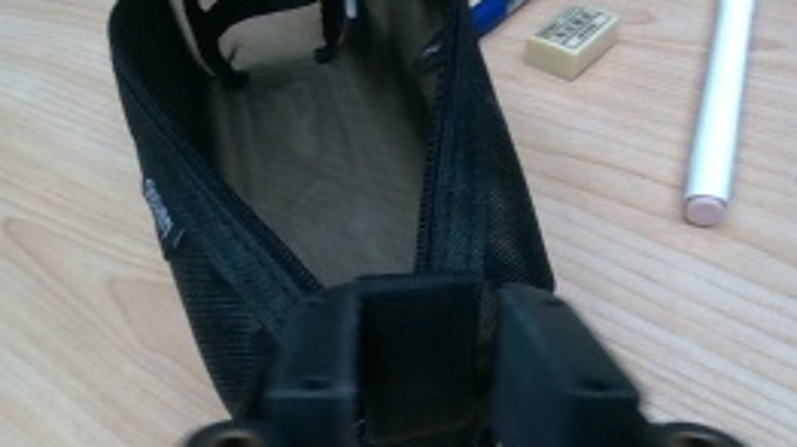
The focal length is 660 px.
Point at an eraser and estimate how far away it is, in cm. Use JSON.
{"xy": [570, 44], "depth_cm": 25.1}
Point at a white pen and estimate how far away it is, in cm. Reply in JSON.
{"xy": [710, 183], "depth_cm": 20.3}
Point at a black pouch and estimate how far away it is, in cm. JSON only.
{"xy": [327, 159], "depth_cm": 24.3}
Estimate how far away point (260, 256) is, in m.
0.115
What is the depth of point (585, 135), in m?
0.238
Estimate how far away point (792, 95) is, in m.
0.240
